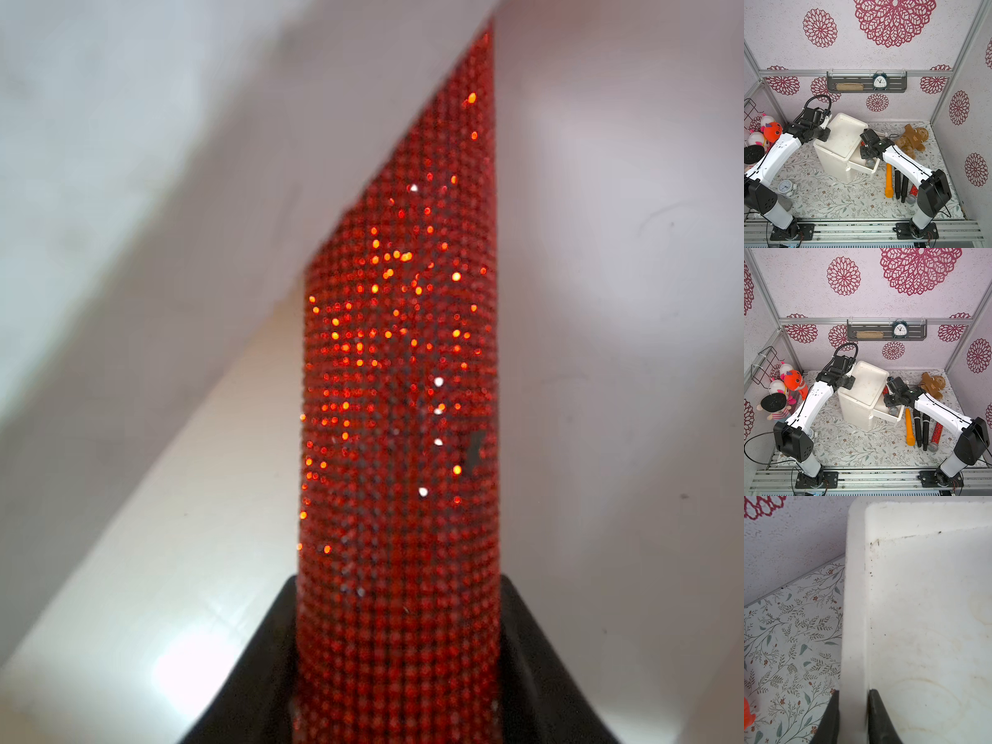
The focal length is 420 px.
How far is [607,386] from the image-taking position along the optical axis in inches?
3.69

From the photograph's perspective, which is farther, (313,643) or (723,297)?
(723,297)

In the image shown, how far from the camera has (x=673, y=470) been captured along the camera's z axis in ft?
0.300

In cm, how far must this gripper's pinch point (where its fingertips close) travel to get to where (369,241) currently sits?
7.4

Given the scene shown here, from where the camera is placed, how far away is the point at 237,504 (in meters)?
0.114

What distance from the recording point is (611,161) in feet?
0.295

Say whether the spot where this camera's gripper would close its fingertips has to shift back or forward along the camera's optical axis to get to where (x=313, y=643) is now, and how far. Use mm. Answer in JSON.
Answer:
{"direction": "back", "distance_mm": 29}

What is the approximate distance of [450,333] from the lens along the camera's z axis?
0.226 feet

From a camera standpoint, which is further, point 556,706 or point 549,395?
point 549,395

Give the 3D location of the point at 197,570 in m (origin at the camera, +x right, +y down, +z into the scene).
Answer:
(-0.046, 0.050, 0.116)

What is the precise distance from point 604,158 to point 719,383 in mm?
54

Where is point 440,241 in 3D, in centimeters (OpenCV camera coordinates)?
(1.2, -2.1, 7.0)

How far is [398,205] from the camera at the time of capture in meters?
0.071

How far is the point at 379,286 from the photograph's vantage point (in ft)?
0.228

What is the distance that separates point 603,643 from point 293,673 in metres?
0.070

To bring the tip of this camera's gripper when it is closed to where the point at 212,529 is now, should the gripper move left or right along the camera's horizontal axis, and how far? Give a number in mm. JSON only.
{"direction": "left", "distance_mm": 49}

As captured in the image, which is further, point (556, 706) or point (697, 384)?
point (697, 384)

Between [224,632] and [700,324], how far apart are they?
0.137 metres

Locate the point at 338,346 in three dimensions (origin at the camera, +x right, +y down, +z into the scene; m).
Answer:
(-0.005, -0.004, 0.071)

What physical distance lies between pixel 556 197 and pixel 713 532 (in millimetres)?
80

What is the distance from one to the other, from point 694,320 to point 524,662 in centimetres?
7.6

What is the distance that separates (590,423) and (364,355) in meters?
0.060

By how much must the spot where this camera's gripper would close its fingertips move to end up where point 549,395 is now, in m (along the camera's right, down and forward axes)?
(0.035, -0.044, 0.000)

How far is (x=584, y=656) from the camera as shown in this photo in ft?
0.310

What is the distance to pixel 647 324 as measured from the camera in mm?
92
